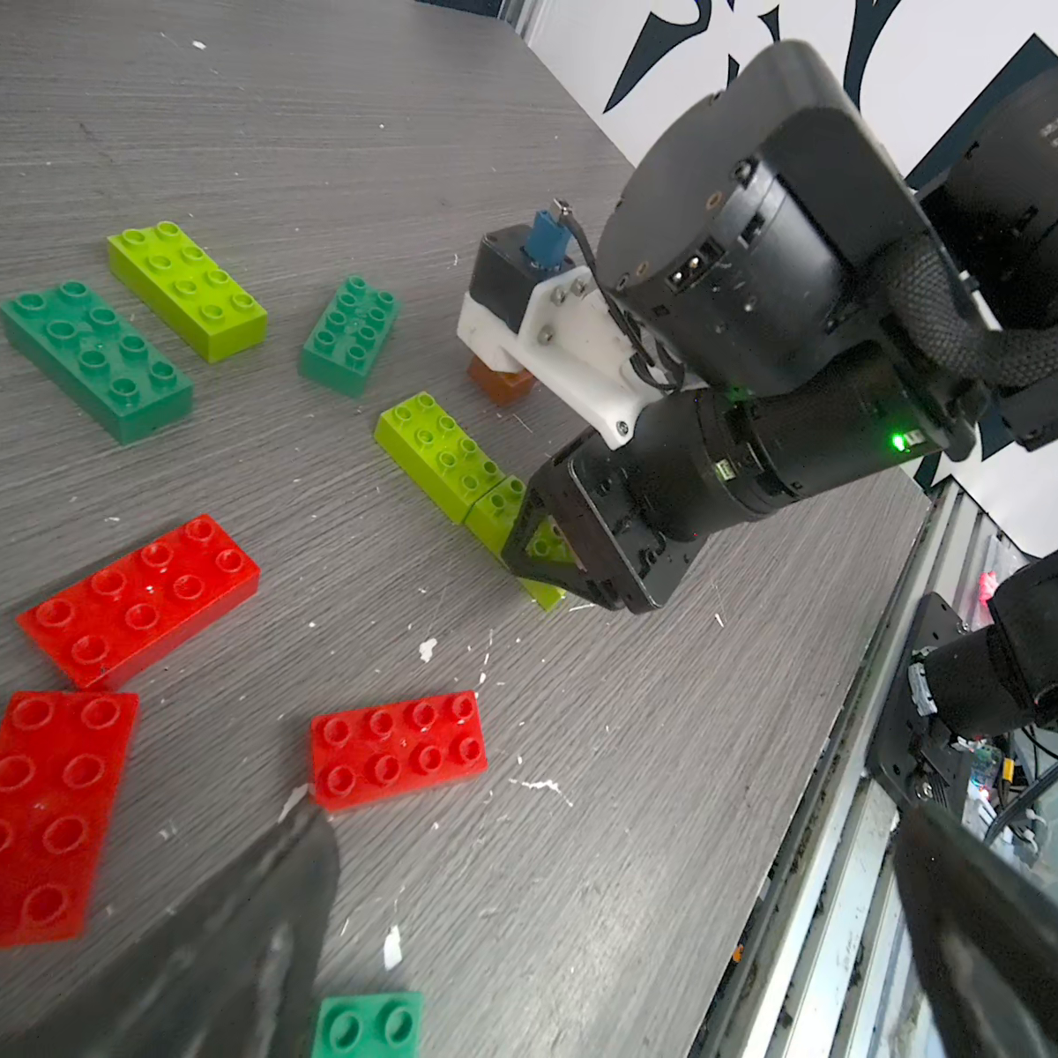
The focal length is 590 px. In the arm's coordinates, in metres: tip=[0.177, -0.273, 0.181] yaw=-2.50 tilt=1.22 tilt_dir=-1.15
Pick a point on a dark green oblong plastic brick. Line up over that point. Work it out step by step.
Dark green oblong plastic brick: pixel (352, 332)
Spot straight below the gripper: (371, 945)
Offset right in the picture ≈ -0.077 m
Offset up in the picture ≈ 0.253 m
Picture right, in the arm's axes = (cos(yaw), sin(yaw)) = (cos(-2.50), sin(-2.50)) = (-0.801, -0.598)
Picture up, in the arm's axes = (-sin(yaw), cos(yaw)) = (0.598, -0.801)
Move = offset right × picture right + offset up × picture up = -0.077 × (-0.801, -0.598) + 0.253 × (0.598, -0.801) = (0.213, -0.157) m
Goal = tip + move = (0.177, -0.273) + (0.213, -0.157) = (0.390, -0.430) m
Length of the move = √(0.213² + (-0.157)²) = 0.265 m
Lined up already (within 0.02 m)? 0.265 ≥ 0.02, so no
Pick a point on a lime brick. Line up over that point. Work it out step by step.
Lime brick: pixel (158, 262)
Spot straight below the gripper: (371, 945)
Offset right in the picture ≈ -0.164 m
Offset up in the picture ≈ 0.242 m
Picture right, in the arm's axes = (cos(yaw), sin(yaw)) = (cos(-2.50), sin(-2.50)) = (-0.801, -0.598)
Picture up, in the arm's axes = (-sin(yaw), cos(yaw)) = (0.598, -0.801)
Move = offset right × picture right + offset up × picture up = -0.164 × (-0.801, -0.598) + 0.242 × (0.598, -0.801) = (0.276, -0.096) m
Goal = tip + move = (0.177, -0.273) + (0.276, -0.096) = (0.453, -0.369) m
Length of the move = √(0.276² + (-0.096)²) = 0.292 m
Lined up already (within 0.02 m)? 0.292 ≥ 0.02, so no
